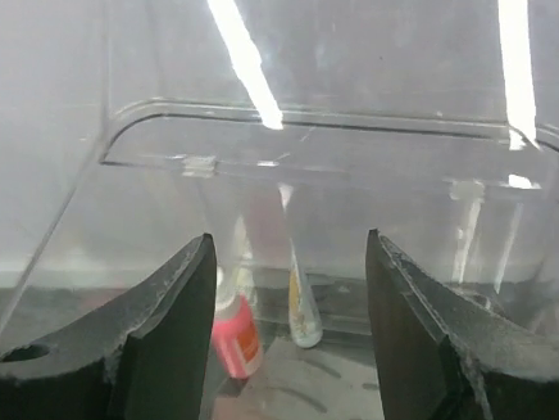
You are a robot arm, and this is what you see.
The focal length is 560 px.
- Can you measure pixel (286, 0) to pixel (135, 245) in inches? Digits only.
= 13.4
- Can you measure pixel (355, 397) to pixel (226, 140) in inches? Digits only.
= 10.0
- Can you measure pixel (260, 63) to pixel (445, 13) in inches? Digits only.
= 5.4
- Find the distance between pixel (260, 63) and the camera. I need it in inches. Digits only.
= 16.2
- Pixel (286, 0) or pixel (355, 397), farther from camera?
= pixel (355, 397)
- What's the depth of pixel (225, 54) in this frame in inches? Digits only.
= 16.1
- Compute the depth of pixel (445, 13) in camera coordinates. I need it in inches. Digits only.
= 14.5
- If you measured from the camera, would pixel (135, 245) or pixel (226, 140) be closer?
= pixel (226, 140)
